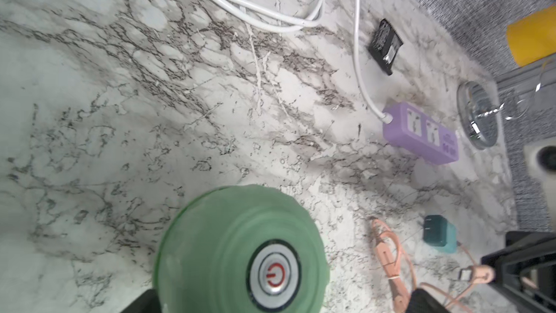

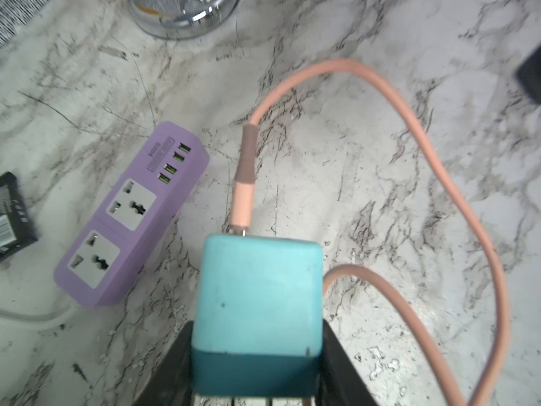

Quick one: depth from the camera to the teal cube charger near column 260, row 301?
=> 0.074m
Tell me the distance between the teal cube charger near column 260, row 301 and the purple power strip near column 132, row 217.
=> 0.163m
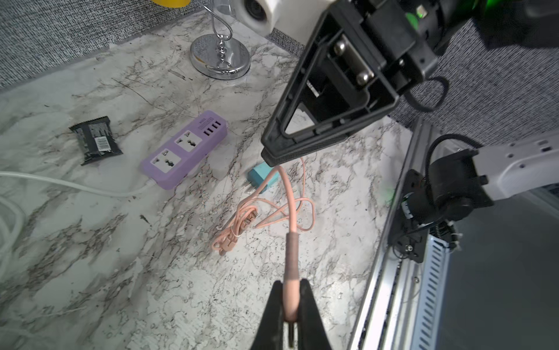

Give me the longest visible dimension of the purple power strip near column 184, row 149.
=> 0.157m
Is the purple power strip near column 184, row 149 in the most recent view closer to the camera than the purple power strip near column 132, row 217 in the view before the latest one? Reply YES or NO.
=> NO
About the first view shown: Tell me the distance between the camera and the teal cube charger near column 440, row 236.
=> 0.353m
